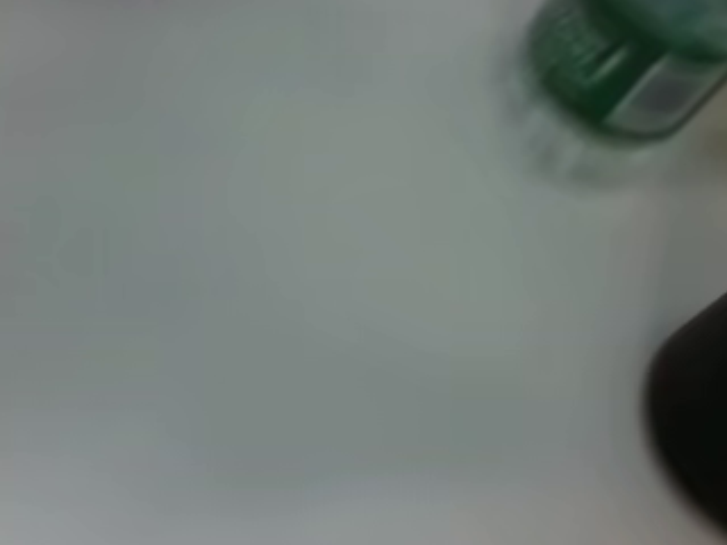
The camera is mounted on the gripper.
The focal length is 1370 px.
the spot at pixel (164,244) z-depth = 15.2 in
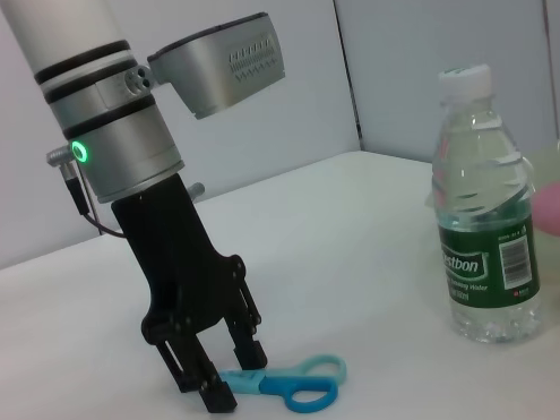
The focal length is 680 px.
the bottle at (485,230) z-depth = 16.7 in
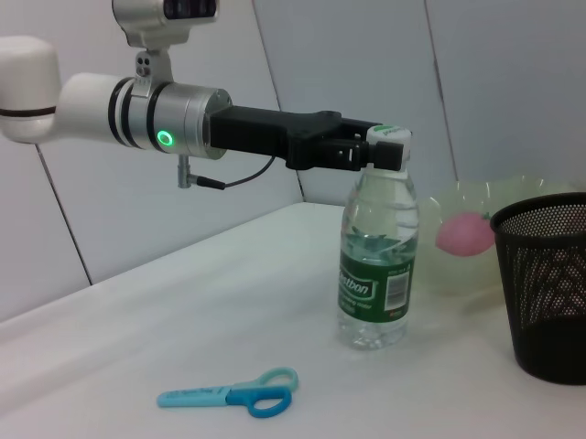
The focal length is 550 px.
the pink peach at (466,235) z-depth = 20.5 in
